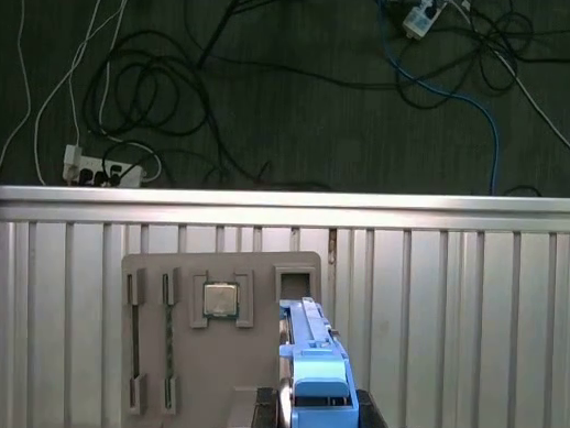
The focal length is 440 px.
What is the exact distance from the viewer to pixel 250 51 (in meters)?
1.33

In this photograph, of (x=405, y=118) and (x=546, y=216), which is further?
(x=405, y=118)

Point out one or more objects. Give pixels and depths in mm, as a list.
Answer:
- grey fixture (211, 376): 446 mm
- disk (310, 354): 150 mm
- ribbed table (464, 331): 460 mm

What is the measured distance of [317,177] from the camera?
1.31 m

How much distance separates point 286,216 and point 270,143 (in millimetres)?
879

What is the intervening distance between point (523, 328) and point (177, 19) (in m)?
1.27

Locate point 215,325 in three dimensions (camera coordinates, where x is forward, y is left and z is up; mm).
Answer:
(447, 73, -116)

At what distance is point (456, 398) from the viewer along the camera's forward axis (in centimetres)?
45.7

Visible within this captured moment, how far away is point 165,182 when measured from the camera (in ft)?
4.30

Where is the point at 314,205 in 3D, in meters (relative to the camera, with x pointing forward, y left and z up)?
(0.465, -0.031, 0.009)

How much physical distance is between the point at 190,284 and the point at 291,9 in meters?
1.13

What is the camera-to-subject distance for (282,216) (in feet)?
1.52

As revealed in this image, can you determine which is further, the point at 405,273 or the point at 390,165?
the point at 390,165

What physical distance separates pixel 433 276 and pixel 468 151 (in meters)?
0.97

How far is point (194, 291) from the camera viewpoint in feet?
1.46

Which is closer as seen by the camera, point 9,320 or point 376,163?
point 9,320

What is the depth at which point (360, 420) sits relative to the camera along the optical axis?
0.13 meters

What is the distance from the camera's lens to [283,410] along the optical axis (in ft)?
0.44
